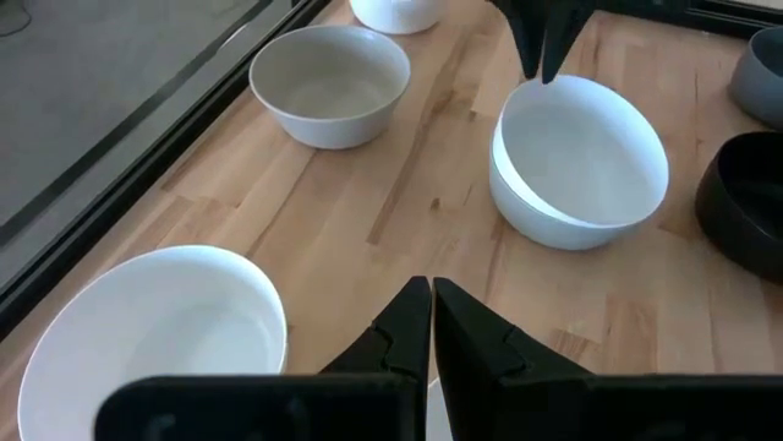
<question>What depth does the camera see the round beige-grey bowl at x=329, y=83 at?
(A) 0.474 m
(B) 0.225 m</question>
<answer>A</answer>
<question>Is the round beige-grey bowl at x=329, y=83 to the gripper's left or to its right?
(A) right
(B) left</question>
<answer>B</answer>
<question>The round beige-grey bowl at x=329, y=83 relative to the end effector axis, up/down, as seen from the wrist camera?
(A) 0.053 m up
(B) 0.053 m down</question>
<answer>A</answer>
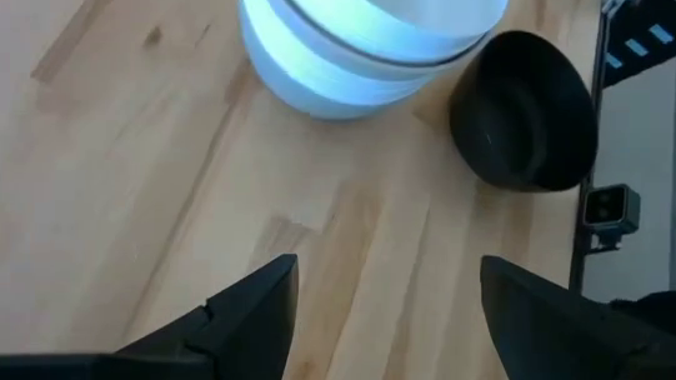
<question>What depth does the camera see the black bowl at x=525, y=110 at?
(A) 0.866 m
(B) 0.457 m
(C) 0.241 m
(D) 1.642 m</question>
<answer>B</answer>
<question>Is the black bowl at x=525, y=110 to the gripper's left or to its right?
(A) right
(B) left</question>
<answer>A</answer>
